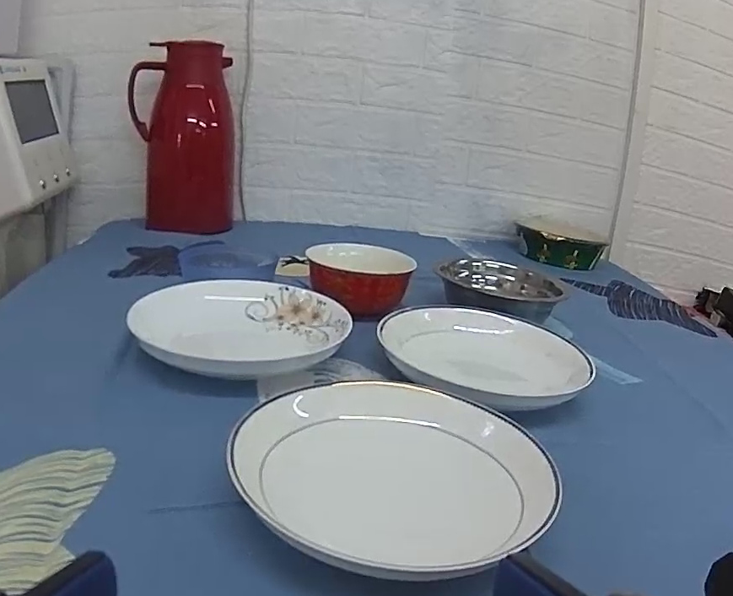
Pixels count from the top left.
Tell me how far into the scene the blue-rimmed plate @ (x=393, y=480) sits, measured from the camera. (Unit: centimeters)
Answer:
about 34.1 centimeters
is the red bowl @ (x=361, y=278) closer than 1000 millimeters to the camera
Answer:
yep
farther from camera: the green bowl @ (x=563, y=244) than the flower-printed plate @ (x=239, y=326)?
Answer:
yep
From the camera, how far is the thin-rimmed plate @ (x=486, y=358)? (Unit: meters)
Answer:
about 0.533 meters
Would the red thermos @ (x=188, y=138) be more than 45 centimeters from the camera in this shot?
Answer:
yep
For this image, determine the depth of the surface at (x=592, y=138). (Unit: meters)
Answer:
about 1.065 meters
